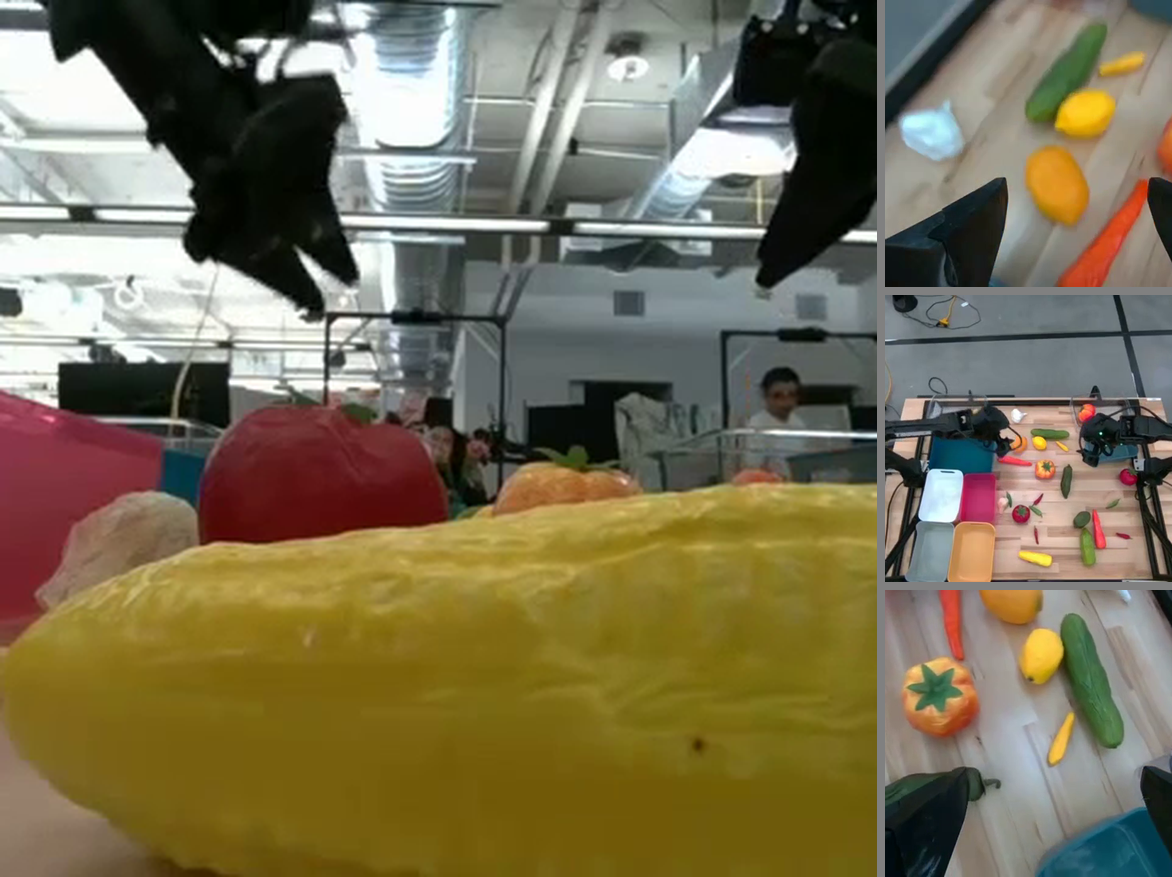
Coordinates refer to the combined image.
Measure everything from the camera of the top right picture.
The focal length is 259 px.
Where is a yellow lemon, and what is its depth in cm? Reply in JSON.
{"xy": [1085, 113], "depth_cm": 27.0}
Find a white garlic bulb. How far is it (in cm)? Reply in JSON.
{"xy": [933, 132], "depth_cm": 25.5}
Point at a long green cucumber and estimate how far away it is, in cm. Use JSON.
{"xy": [1066, 71], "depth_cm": 29.2}
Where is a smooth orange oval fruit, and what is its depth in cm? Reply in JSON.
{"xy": [1057, 183], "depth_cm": 23.3}
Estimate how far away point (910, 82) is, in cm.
31.4
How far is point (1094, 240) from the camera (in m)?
0.26
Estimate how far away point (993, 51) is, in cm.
34.8
